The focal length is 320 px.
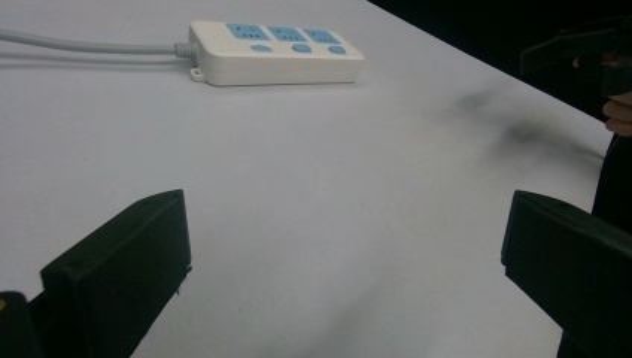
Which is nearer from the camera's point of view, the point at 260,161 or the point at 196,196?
the point at 196,196

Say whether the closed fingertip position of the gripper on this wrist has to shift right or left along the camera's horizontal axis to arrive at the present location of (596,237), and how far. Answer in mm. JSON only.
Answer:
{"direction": "right", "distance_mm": 42}

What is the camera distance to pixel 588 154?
15.39 inches

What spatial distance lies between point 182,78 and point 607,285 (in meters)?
0.288

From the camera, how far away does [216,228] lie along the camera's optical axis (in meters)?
0.176

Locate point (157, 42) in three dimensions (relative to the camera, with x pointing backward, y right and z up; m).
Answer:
(-0.301, -0.149, 0.128)

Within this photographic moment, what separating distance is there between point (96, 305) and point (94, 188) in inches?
5.61

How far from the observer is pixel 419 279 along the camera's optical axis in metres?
0.189

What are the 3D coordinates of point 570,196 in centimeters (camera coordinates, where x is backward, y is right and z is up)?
(-30.8, 24.4, -1.6)

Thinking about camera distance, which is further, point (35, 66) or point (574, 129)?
point (574, 129)

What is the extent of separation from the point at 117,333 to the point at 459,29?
0.720 meters

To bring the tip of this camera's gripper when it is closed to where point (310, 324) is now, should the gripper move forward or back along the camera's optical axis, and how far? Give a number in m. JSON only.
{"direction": "forward", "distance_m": 0.039}

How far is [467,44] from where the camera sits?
628 mm

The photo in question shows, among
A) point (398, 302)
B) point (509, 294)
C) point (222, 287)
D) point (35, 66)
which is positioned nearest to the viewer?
point (222, 287)

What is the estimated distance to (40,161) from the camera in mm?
176

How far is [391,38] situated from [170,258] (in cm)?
50.5

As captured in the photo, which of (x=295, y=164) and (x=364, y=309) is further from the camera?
(x=295, y=164)

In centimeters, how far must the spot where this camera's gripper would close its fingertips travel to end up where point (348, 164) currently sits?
13.6

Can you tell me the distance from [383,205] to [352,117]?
0.106 metres

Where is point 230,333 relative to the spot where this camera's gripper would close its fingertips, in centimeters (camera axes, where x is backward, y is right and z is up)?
(-2.7, -4.7, -6.0)

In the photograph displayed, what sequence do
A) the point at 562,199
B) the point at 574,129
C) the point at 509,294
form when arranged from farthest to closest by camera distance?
the point at 574,129 → the point at 562,199 → the point at 509,294

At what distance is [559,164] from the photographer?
0.349m

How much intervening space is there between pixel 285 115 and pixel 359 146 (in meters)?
0.068

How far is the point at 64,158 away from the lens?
0.596 feet

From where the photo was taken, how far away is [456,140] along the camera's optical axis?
32.3cm

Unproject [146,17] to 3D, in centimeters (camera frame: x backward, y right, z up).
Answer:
(-33.5, -17.7, 16.9)

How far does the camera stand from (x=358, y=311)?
0.165 m
